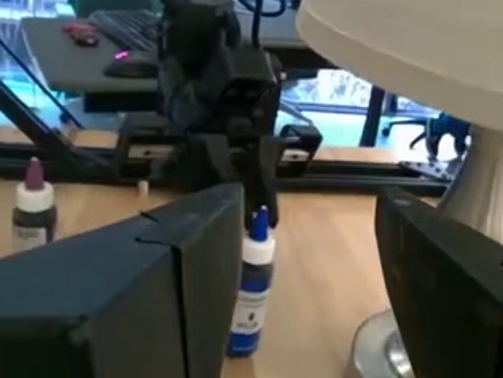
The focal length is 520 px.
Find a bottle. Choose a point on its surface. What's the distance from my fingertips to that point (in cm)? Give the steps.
Where the fingertips would meet: pixel (319, 205), depth ≈ 10.9 cm
Bottle: pixel (260, 241), depth ≈ 37.6 cm
Ahead = object depth − fingertip depth = 37.6 − 10.9 = 26.7 cm
Right of the fingertips ≈ -1.7 cm
Down from the fingertips ≈ 7.1 cm
Straight-line distance = √(ahead² + right² + down²) = √(26.7² + (-1.7)² + 7.1²) = 27.7 cm
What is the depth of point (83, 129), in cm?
79.2
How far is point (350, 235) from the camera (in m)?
0.60
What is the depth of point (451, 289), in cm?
7.3
